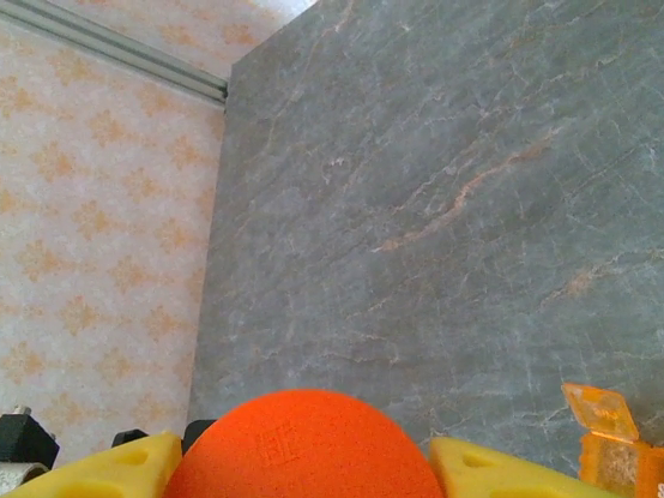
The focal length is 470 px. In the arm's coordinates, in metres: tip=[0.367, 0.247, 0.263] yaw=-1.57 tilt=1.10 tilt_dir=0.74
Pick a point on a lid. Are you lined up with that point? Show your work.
Lid: at (599, 408)
Where the gripper would land, going straight down: (312, 460)
Gap right in the image ≈ -0.026 m, after correcting for the viewing angle (in raw pixels, the point is right of the landing spot)
Gap up in the image ≈ 0.011 m
Image right, in the arm's axes = (cos(yaw), sin(yaw)) = (cos(-1.57), sin(-1.57)) = (0.001, -1.000)
Image up, in the arm's axes = (-sin(yaw), cos(yaw)) = (1.000, 0.001)
Move = gap right · image right + gap up · image up = -0.026 · (0.001, -1.000) + 0.011 · (1.000, 0.001) = (0.011, 0.026) m
New position = tip + move = (0.367, 0.247) + (0.011, 0.026) = (0.378, 0.273) m
Length of the move = √(0.011² + 0.026²) = 0.028 m
Lined up (within 0.02 m)? 0.028 ≥ 0.02, so no
